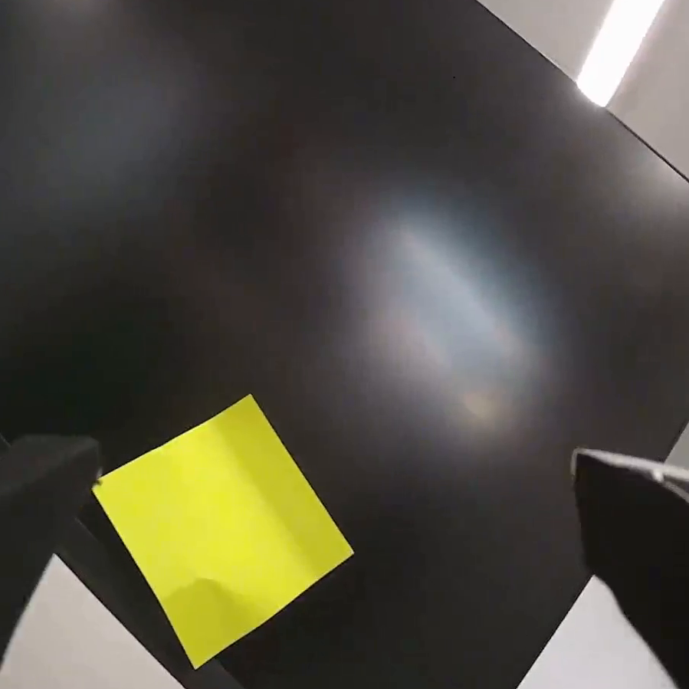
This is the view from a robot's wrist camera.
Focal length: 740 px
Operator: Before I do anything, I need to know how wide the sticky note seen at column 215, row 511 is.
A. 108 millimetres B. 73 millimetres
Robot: B
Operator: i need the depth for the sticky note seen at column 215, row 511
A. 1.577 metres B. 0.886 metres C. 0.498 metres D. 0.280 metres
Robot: D
